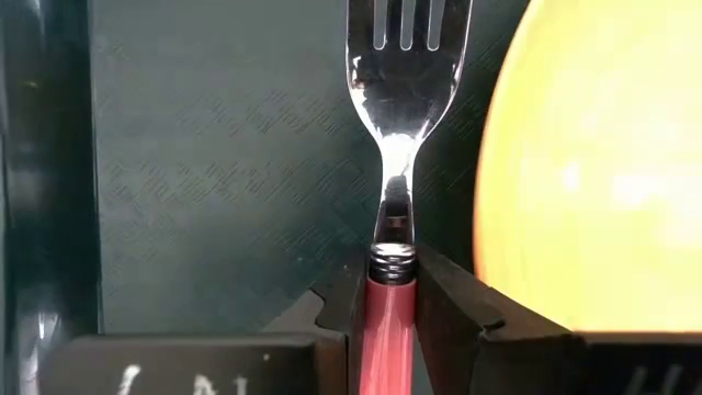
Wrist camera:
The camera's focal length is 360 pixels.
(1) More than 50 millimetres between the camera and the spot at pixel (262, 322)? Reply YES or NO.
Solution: YES
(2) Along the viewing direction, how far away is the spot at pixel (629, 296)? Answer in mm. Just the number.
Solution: 120
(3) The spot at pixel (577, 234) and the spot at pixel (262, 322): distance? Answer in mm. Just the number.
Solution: 110
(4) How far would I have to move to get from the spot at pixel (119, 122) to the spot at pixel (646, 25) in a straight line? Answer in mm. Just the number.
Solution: 175
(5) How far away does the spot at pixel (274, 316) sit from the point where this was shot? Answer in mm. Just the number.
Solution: 125
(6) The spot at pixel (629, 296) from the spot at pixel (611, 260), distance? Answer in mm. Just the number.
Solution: 14
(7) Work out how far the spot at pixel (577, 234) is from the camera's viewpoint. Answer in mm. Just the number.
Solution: 115
